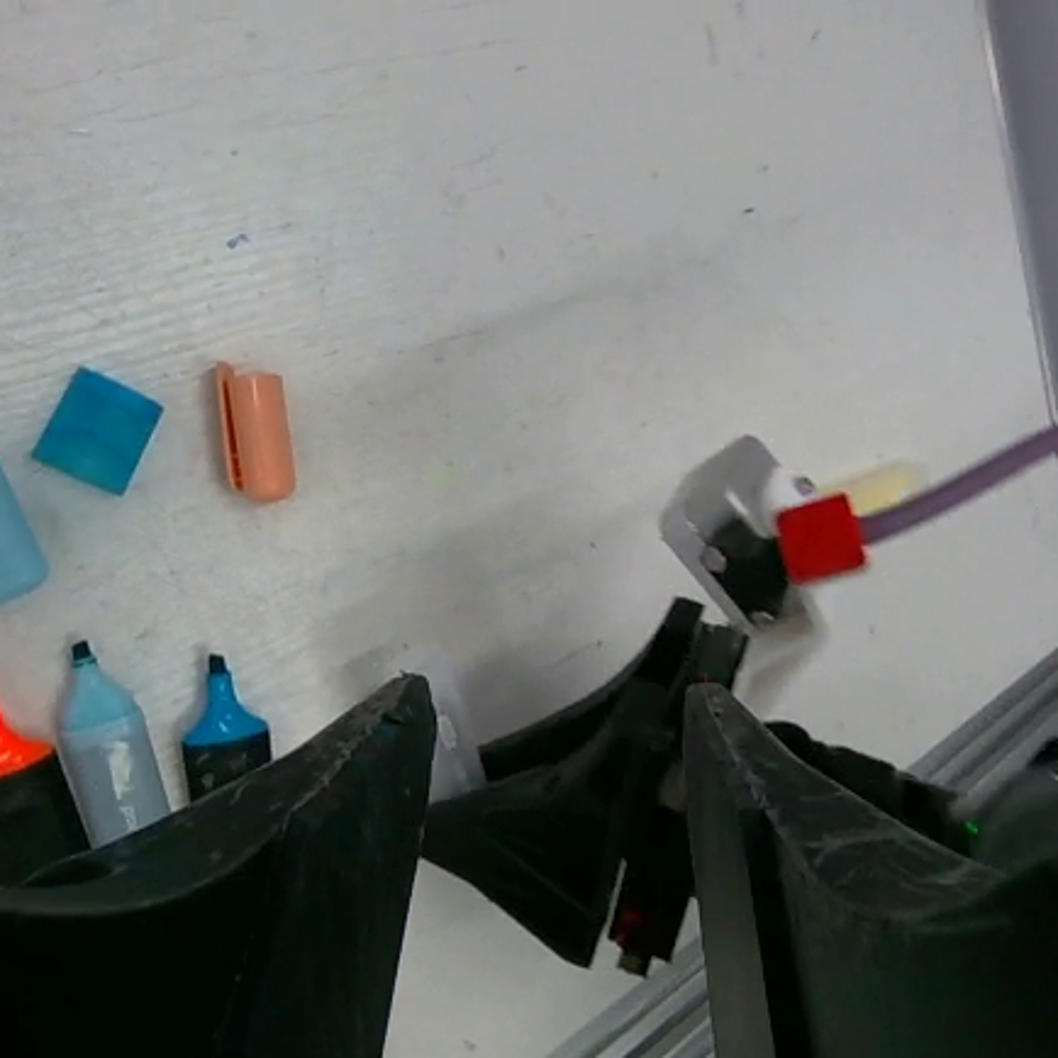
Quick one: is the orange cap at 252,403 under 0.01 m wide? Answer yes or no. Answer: no
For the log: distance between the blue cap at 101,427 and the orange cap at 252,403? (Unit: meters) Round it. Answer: 0.04 m
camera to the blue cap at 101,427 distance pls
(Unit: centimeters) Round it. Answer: 28 cm
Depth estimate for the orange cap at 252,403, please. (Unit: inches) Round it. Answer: 12 in
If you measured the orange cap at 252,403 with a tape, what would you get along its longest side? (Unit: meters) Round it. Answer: 0.04 m
